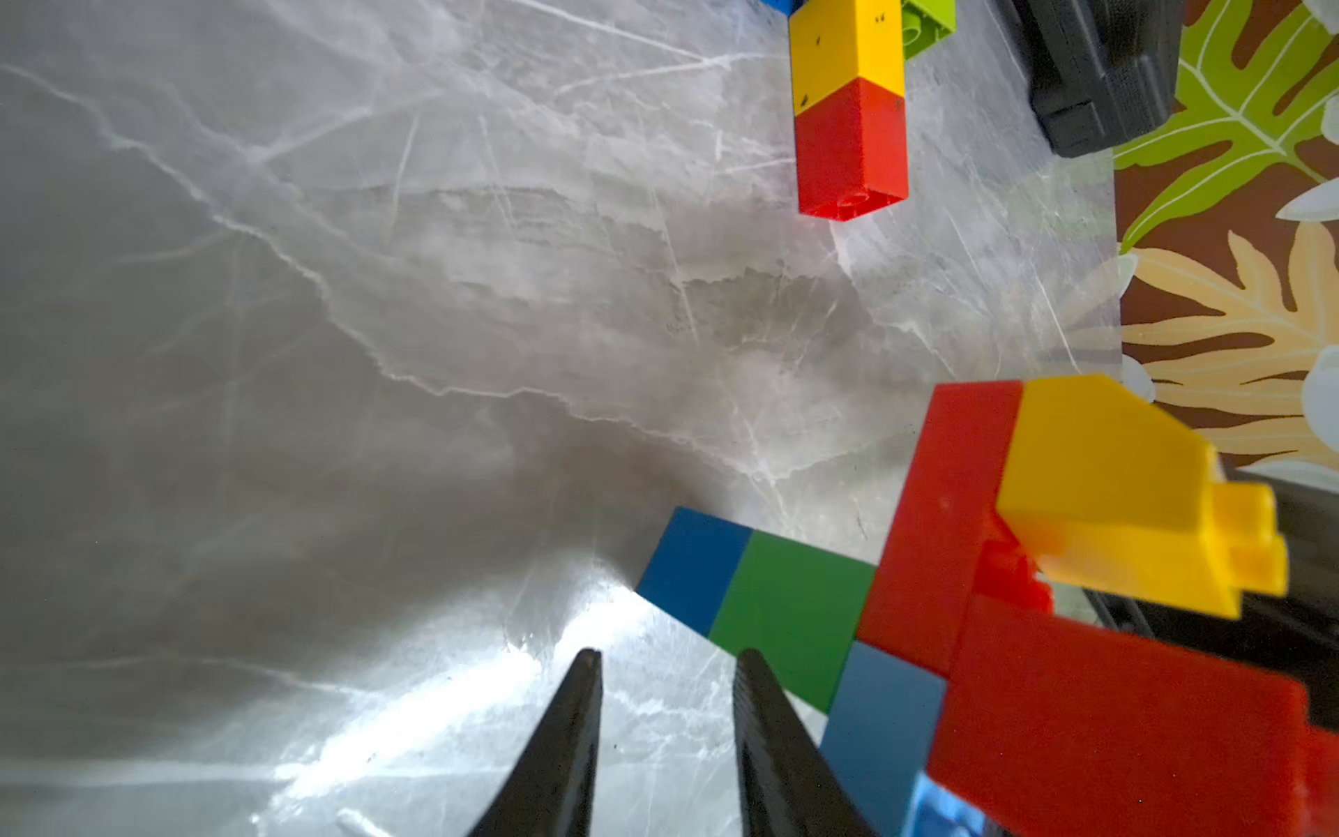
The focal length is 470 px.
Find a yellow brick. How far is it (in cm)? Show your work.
Location: (844, 33)
Edge pixels: (791, 58), (903, 52)
Span in the image = sqrt((903 - 791)^2 + (58 - 52)^2) = 112 px
Real span ≈ 4.4 cm
Distance from the camera = focal length * real span / span in the image = 470 * 4.4 / 112 = 18.5 cm
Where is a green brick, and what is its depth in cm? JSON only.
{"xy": [792, 605], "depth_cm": 11.9}
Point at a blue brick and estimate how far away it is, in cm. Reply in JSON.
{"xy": [694, 562], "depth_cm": 14.8}
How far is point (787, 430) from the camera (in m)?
0.201
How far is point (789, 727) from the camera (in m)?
0.073
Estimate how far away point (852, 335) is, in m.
0.227
